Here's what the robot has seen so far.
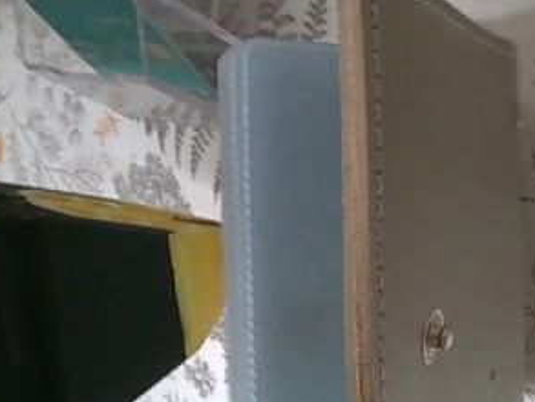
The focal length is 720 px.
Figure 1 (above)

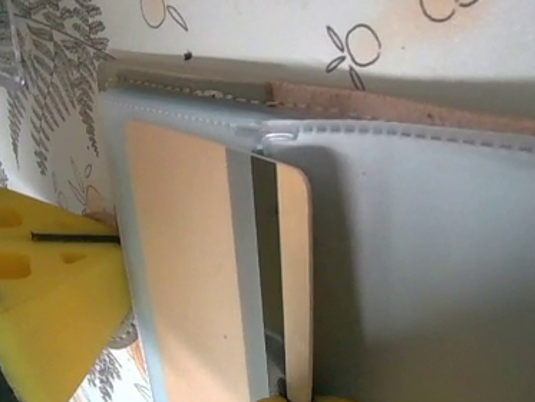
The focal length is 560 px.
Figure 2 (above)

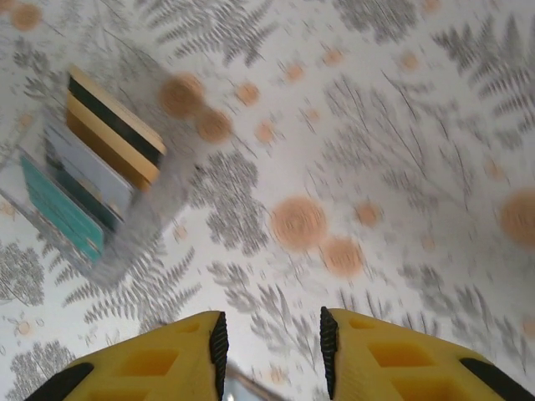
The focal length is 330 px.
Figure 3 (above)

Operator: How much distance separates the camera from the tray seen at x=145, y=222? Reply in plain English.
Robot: The tray seen at x=145, y=222 appears at a camera distance of 25 centimeters.
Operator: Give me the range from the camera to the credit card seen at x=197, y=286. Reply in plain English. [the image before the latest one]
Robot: From the lens, the credit card seen at x=197, y=286 is about 11 centimeters away.
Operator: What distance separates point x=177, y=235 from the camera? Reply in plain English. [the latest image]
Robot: The depth at point x=177, y=235 is 26 centimeters.
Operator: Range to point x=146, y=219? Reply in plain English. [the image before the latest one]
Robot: Point x=146, y=219 has a depth from the camera of 12 centimeters.
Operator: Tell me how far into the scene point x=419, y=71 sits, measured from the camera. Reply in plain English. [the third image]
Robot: The depth at point x=419, y=71 is 27 centimeters.
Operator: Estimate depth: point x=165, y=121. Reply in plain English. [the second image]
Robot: The range from the camera to point x=165, y=121 is 10 centimeters.
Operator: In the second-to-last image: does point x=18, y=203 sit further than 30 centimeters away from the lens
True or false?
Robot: False.
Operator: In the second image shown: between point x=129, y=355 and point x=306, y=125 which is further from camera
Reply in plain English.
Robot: Between point x=129, y=355 and point x=306, y=125, the object deeper in the scene is point x=129, y=355.
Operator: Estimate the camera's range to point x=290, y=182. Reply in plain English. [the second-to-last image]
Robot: Measured from the camera, point x=290, y=182 is 8 centimeters away.
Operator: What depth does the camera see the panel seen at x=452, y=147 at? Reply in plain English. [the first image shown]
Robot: Measured from the camera, the panel seen at x=452, y=147 is 12 centimeters away.
